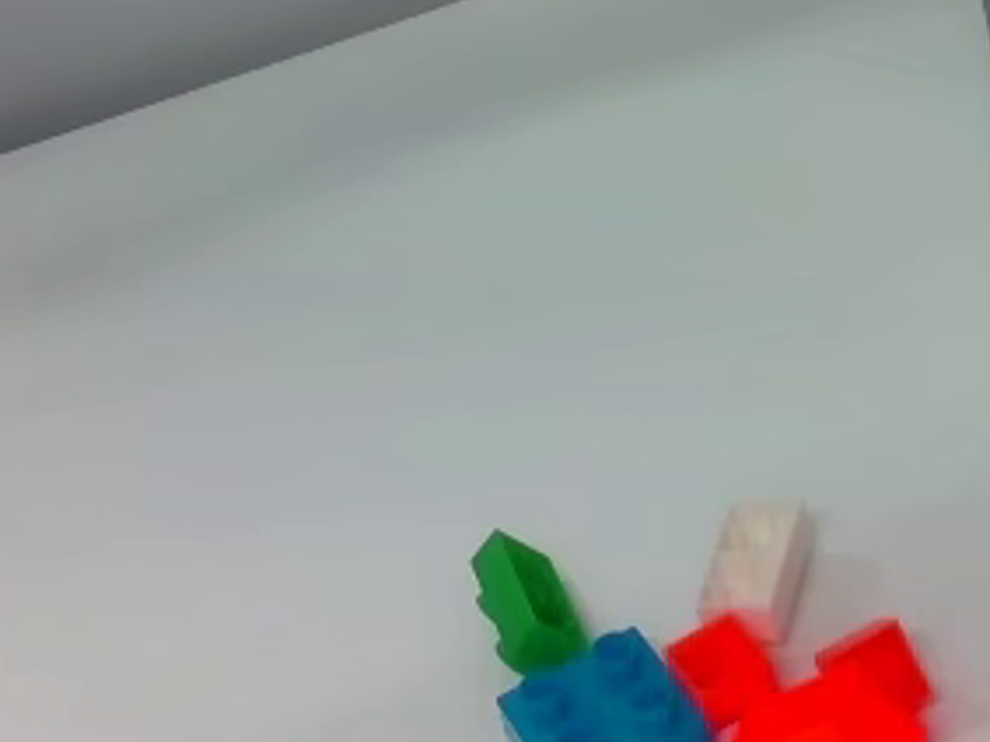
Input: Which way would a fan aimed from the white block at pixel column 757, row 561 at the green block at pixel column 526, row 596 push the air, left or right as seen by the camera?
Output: left
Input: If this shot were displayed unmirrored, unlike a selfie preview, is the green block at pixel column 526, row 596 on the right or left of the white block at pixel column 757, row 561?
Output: left
